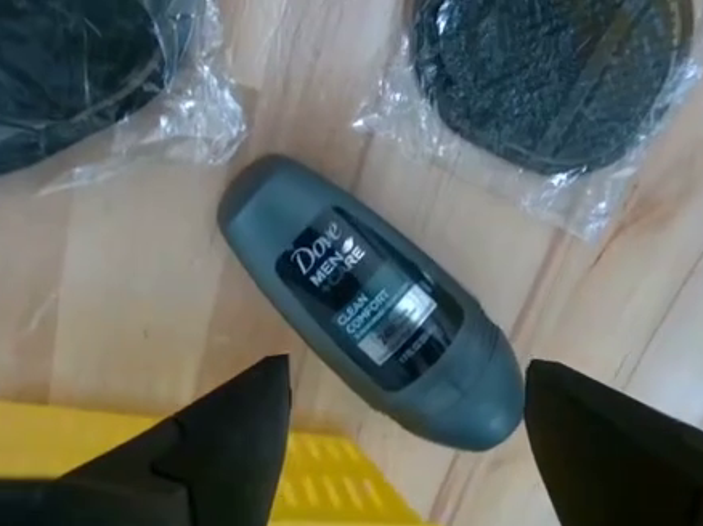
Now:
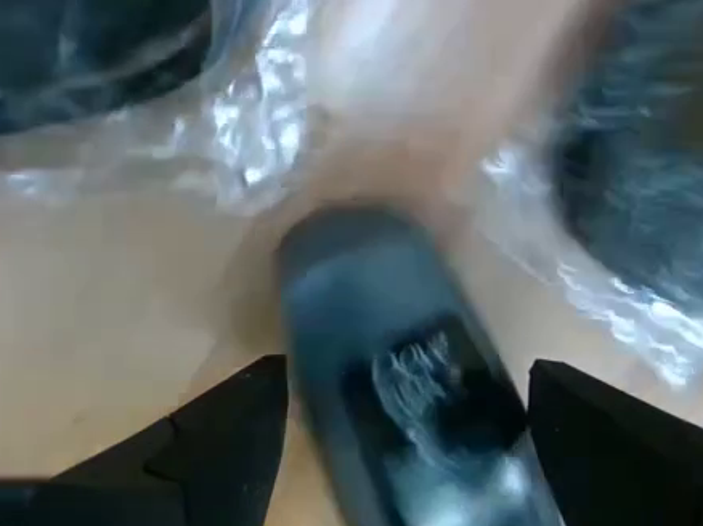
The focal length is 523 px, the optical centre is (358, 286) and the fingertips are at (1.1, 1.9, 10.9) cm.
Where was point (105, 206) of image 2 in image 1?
[130, 179]
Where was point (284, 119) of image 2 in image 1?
[226, 100]
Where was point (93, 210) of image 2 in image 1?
[124, 184]
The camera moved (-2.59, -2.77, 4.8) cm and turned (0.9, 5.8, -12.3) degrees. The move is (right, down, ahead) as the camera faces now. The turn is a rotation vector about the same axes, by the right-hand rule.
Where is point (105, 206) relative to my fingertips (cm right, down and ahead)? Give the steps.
In image 1: (130, 179)
Lens distortion: small
Corrected for the turn = (130, 179) rotated by (-0.9, -5.8, 12.3) degrees = (94, 129)
Shift in y = 129 - 206 = -77 px
Pixels from centre = 129 - 286 = -157 px
Depth = (focal length * move down - pixels from centre * move ahead) / shift = (523 * (-2.77) - (-157) * 4.8) / (-77) = (-1448.71 - (-753.6)) / (-77) = -695.11 / (-77) = 9.0 cm
Right of the camera = (x - centre x) * depth / focal length = (105 - 358) * 9.0 / 523 = -4.4 cm
Down from the camera = (y - centre y) * depth / focal length = (206 - 286) * 9.0 / 523 = -1.4 cm
From the fingertips = (right, down, depth) - fingertips = (-4.4, -1.4, 9.0) - (1.1, 1.9, 10.9) = (-5.5, -3.3, -1.9) cm
Between the fingers? no
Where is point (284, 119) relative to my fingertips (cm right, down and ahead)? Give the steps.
In image 1: (226, 100)
Lens distortion: small
Corrected for the turn = (226, 100) rotated by (-0.9, -5.8, 12.3) degrees = (213, 74)
Shift in x = 213 - 284 = -71 px
Pixels from centre = 213 - 358 = -145 px
Depth = (focal length * move right - pixels from centre * move ahead) / shift = (523 * (-2.59) - (-145) * 4.8) / (-71) = (-1354.57 - (-696)) / (-71) = -658.57 / (-71) = 9.3 cm
Right of the camera = (x - centre x) * depth / focal length = (284 - 358) * 9.3 / 523 = -1.3 cm
Down from the camera = (y - centre y) * depth / focal length = (119 - 286) * 9.3 / 523 = -3.0 cm
From the fingertips = (right, down, depth) - fingertips = (-1.3, -3.0, 9.3) - (1.1, 1.9, 10.9) = (-2.4, -4.9, -1.6) cm
Between the fingers? no
